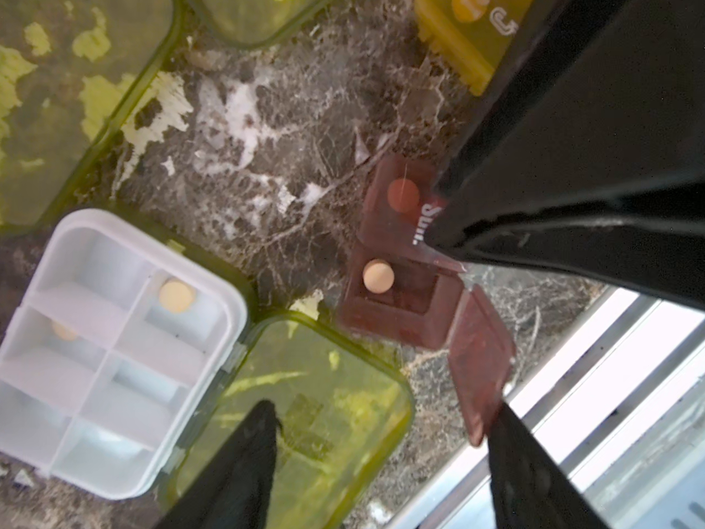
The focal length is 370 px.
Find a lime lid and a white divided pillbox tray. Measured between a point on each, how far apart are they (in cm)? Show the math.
Lime lid: at (19, 11), depth ≈ 11.7 cm
White divided pillbox tray: at (85, 405), depth ≈ 12.5 cm
Offset across the image ≈ 12.1 cm
Depth offset = 12.5 − 11.7 = 0.8 cm
Total distance = √(offset across the image² + depth offset²) = √(12.1² + 0.8²) = 12.1 cm
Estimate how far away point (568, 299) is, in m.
0.150
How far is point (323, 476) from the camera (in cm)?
15.9
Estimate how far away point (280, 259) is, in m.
0.139
